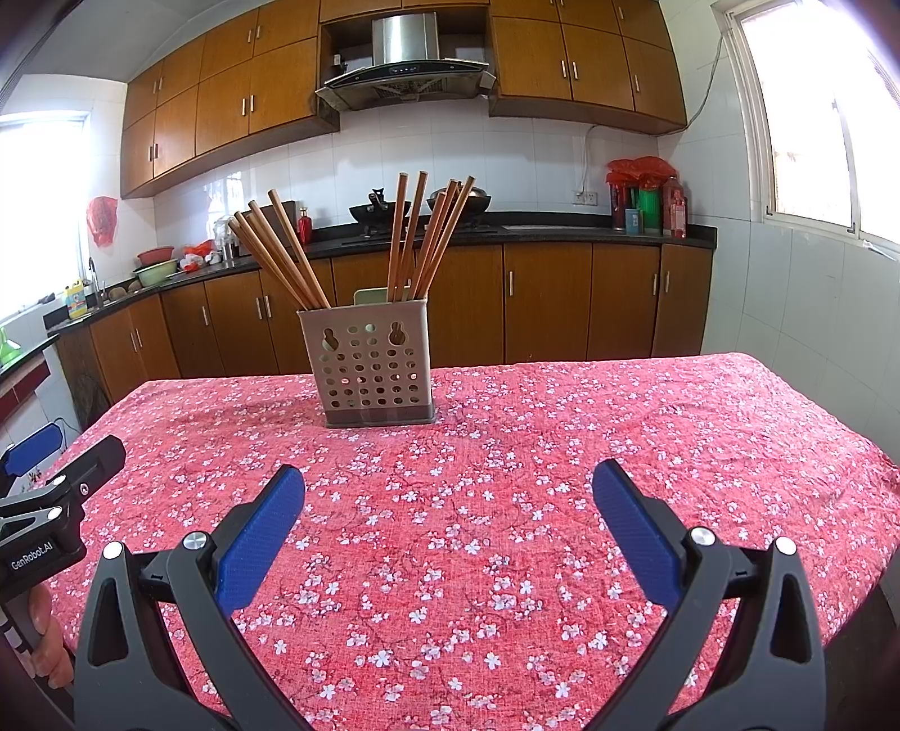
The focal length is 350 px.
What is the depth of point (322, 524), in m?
0.252
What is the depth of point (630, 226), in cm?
165.4
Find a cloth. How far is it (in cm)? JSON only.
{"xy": [451, 580], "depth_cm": 20.6}
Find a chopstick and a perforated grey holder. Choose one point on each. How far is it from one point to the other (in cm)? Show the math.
Chopstick: at (401, 288), depth ≈ 32.4 cm
Perforated grey holder: at (370, 359), depth ≈ 35.8 cm
Gap across the image ≈ 7.6 cm
Depth gap = 35.8 − 32.4 = 3.4 cm
Straight-line distance = √(gap across the image² + depth gap²) = √(7.6² + 3.4²) = 8.3 cm
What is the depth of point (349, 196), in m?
1.866
